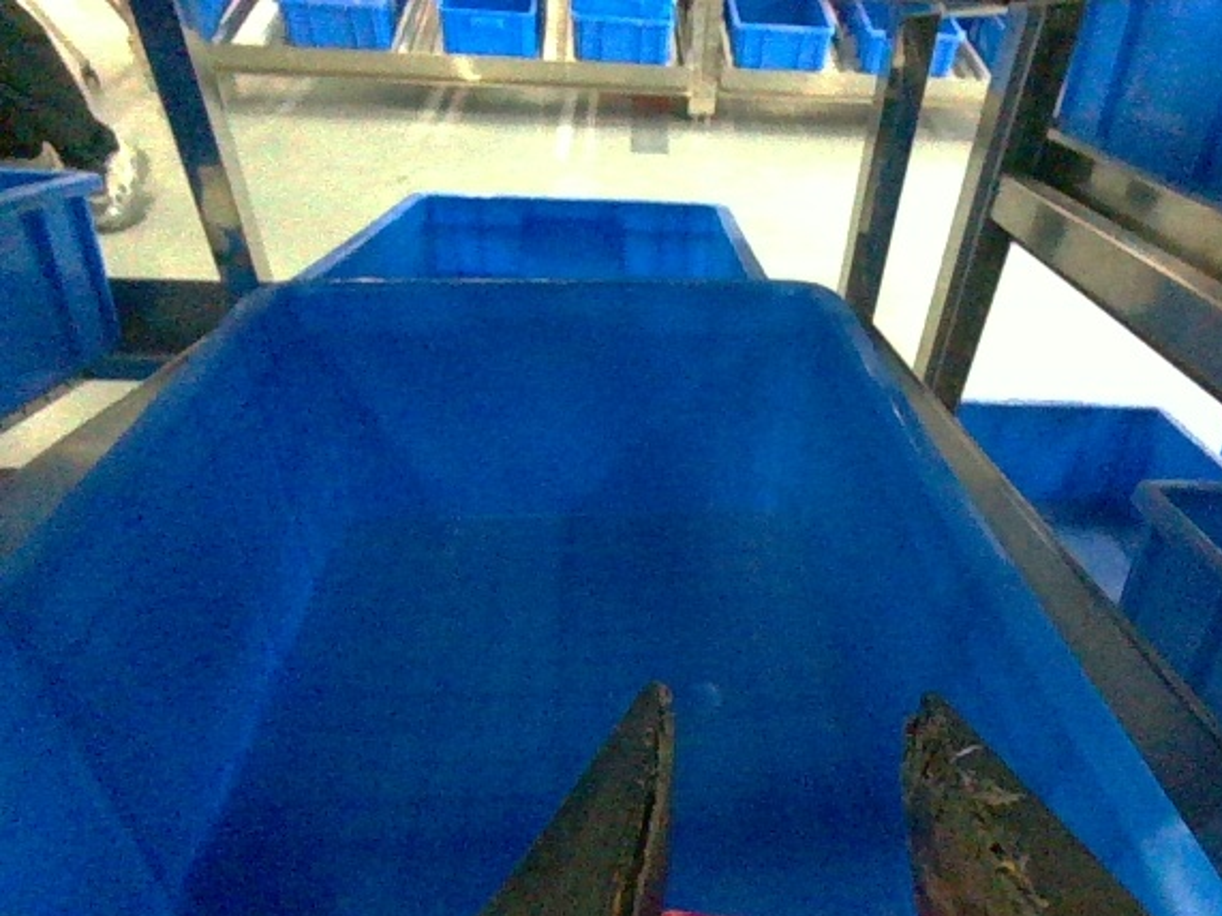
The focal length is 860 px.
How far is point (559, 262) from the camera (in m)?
0.935
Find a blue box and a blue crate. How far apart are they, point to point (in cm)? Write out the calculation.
Blue box: pixel (435, 236), depth ≈ 88.2 cm
Blue crate: pixel (58, 322), depth ≈ 83.5 cm
Gap in the image plane ≈ 36.5 cm
Depth gap = 88.2 - 83.5 = 4.7 cm
Straight-line distance = √(gap in the image plane² + depth gap²) = √(36.5² + 4.7²) = 36.8 cm
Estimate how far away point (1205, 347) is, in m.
0.556
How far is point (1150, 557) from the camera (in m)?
0.725
